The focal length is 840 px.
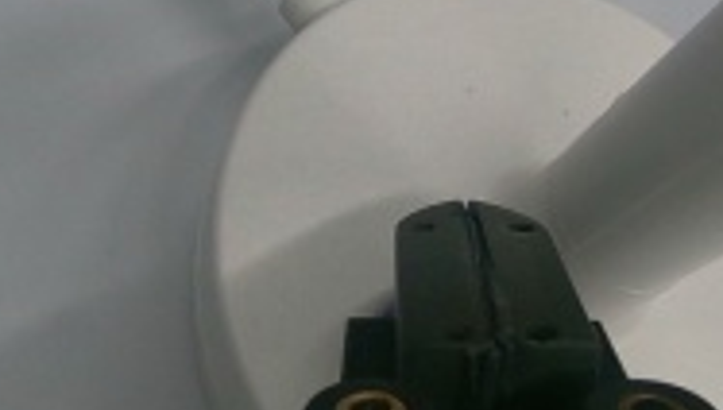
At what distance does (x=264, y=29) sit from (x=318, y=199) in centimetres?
5.7

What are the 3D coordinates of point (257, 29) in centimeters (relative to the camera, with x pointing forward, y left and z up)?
(15.8, 1.9, 3.3)

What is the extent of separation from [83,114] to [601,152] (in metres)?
0.091

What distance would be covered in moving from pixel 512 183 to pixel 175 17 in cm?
7.1

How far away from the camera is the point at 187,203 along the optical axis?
14.0 centimetres

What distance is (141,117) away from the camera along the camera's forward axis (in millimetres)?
144

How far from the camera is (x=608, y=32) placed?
0.141 metres

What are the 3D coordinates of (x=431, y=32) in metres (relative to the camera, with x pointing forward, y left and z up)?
(0.130, -0.011, 0.026)

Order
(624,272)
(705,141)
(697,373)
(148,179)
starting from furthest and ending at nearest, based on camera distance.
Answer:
(148,179)
(697,373)
(624,272)
(705,141)

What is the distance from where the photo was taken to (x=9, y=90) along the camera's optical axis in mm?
139

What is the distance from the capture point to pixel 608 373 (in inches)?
3.15

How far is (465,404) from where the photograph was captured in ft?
0.243

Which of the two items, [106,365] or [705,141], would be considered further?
[106,365]

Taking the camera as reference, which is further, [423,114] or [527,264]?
[423,114]

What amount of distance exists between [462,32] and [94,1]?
0.218 ft

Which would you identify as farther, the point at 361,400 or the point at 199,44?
the point at 199,44

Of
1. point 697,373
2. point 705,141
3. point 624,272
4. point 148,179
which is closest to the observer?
point 705,141

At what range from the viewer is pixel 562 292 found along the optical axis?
0.081m

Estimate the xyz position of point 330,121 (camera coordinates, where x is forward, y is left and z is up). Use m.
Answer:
(0.118, 0.004, 0.012)

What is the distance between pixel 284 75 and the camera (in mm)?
120

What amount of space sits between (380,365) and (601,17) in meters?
0.085

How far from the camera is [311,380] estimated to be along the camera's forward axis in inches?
4.05
